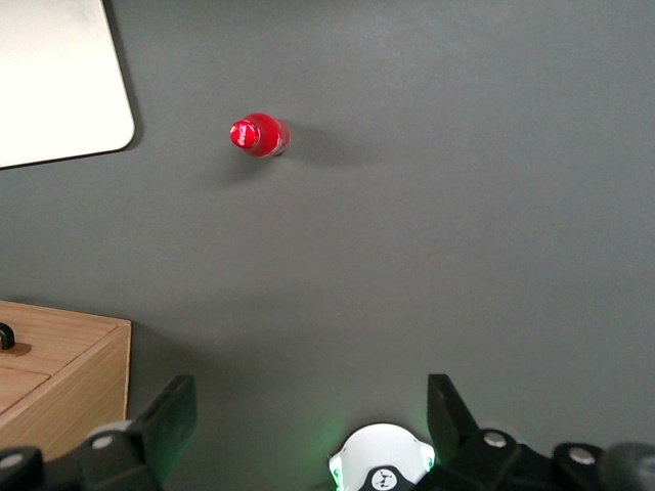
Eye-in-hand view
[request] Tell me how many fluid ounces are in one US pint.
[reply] One US pint contains 16 US fluid ounces.
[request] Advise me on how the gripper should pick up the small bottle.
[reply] Close the jaws gently around the sides of its body and lift it straight up, without squeezing too hard.
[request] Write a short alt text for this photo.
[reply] Small red bottle on a grey surface
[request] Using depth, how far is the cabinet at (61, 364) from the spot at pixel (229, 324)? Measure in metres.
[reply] 0.233 m.
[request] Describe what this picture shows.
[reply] A small red bottle with a red cap stands on a grey surface, with part of a silver rounded-corner panel at the upper left, a wooden box-like piece with a black handle at the lower left, and black gripper parts with a white rounded device at the bottom.
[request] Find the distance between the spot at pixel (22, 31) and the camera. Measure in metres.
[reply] 0.548 m.
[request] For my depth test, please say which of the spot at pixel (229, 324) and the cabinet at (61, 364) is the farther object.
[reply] The spot at pixel (229, 324).
